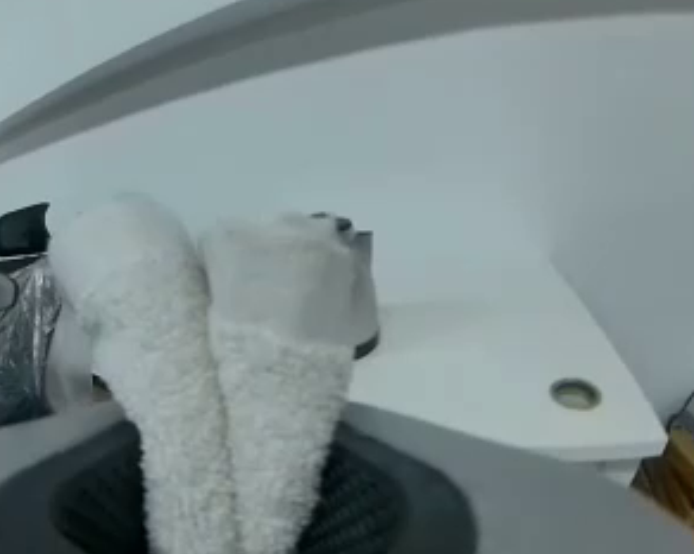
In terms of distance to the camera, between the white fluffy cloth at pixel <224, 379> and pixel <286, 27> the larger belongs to pixel <286, 27>.
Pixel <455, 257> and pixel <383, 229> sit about 19.2 centimetres from each other.
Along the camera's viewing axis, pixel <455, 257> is 93.4 centimetres out.
